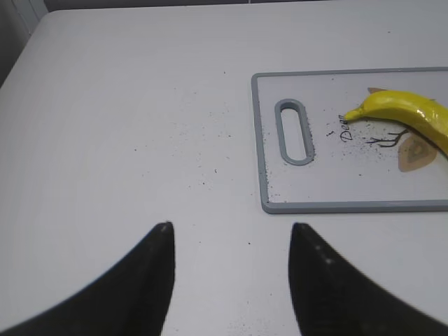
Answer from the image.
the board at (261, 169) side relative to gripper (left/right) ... Right
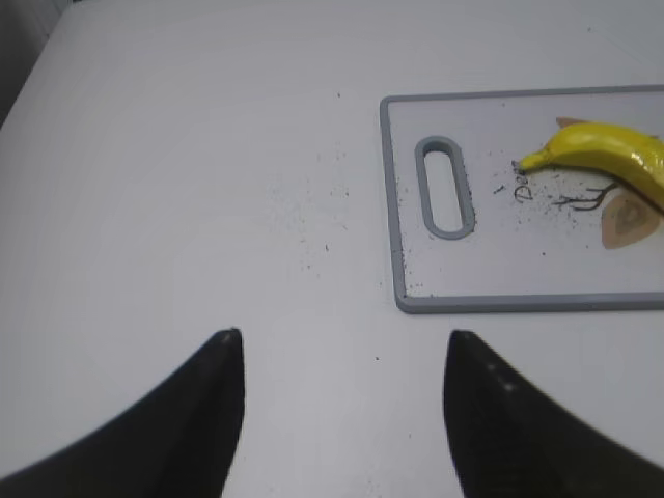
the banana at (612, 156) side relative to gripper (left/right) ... Right
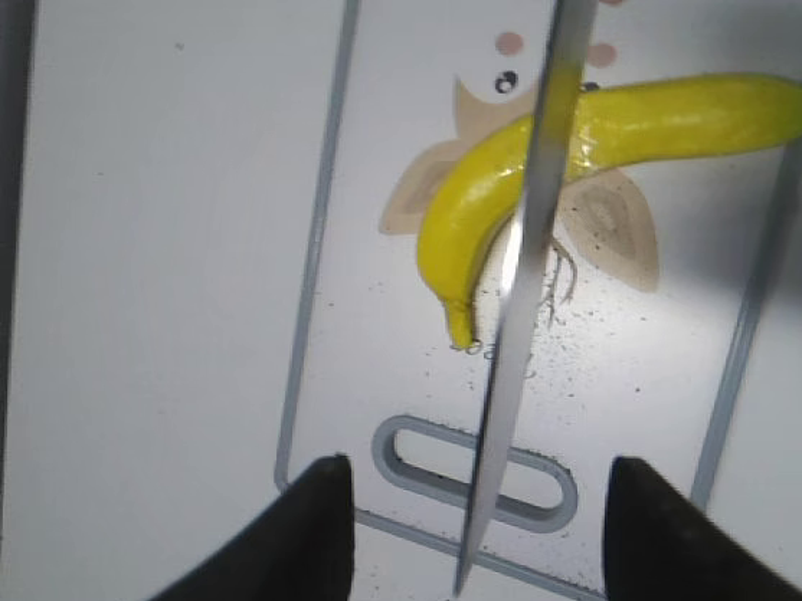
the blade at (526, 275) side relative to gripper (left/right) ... Right
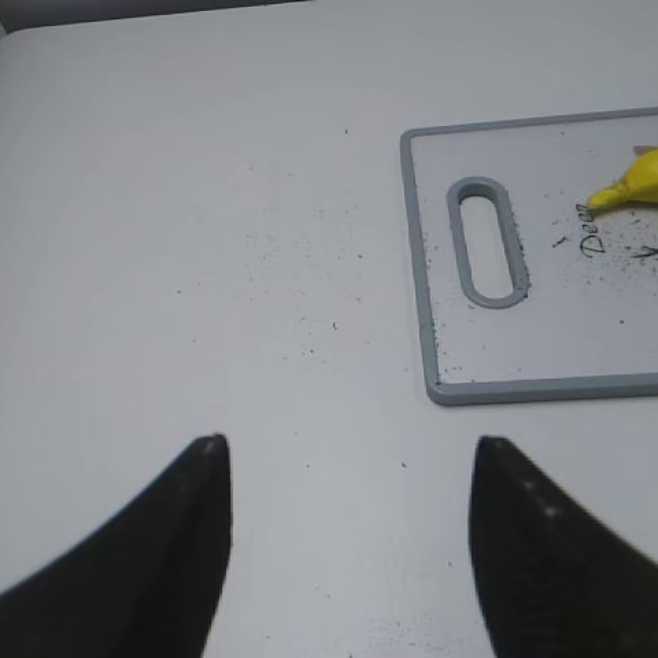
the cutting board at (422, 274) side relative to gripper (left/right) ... Right
